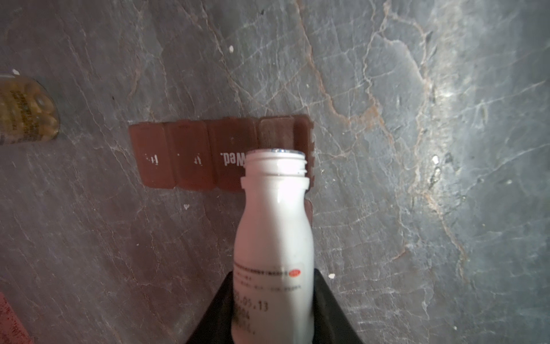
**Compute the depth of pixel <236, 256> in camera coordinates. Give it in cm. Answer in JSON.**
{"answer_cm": 7.6}

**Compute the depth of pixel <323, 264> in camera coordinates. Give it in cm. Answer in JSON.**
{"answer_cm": 14.0}

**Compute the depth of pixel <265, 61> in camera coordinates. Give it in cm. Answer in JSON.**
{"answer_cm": 11.0}

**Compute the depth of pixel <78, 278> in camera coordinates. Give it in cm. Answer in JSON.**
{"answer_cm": 24.0}

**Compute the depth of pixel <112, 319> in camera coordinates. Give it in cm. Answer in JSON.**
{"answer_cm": 24.7}

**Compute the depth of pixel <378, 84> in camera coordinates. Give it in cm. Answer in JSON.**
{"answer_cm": 9.9}

